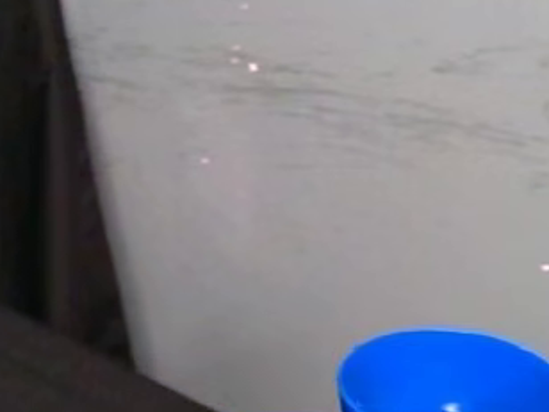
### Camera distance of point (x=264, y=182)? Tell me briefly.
Depth: 77.7 cm.

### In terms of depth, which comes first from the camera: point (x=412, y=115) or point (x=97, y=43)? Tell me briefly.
Point (x=412, y=115) is nearer the lens.

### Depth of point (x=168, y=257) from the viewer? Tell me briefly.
Approximately 93.8 cm.

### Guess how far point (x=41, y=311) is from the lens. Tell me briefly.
That's 95.0 cm.

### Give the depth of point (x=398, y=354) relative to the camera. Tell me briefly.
Looks like 22.4 cm.

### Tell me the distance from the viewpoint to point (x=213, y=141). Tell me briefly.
About 81.4 cm from the camera.

